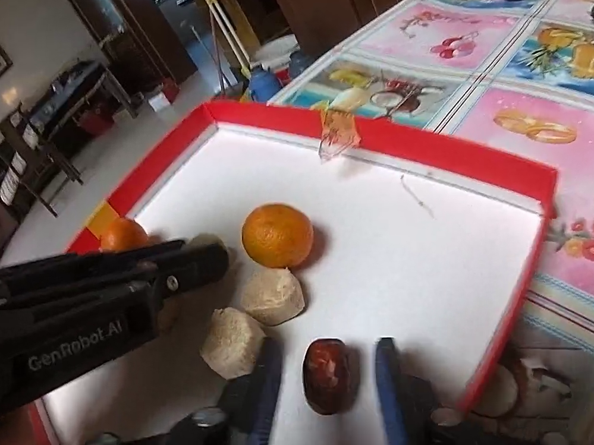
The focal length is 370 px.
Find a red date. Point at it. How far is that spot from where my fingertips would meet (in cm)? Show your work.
Where the fingertips would meet: pixel (330, 353), depth ~ 12.9 cm
Red date: pixel (330, 383), depth ~ 12.0 cm
Forward = object depth - fingertip depth = 12.0 - 12.9 = -0.9 cm
Right of the fingertips ~ 0.0 cm
Down from the fingertips ~ 0.8 cm
Straight-line distance = sqrt(forward**2 + right**2 + down**2) = sqrt((-0.9)**2 + 0.0**2 + 0.8**2) = 1.2 cm
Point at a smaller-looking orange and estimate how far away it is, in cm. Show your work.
Pixel: (277, 233)
Opposite edges: (241, 235), (313, 235)
Span in the image = 313 - 241 = 72 px
True span ~ 3.1 cm
Depth = focal length * true span / span in the image = 370 * 3.1 / 72 = 15.9 cm
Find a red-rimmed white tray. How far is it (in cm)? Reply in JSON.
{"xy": [432, 227], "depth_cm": 16.2}
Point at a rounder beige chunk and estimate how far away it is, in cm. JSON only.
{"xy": [234, 340], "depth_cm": 12.7}
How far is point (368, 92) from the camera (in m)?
0.26
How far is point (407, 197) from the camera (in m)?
0.18
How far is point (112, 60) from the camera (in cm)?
330.6
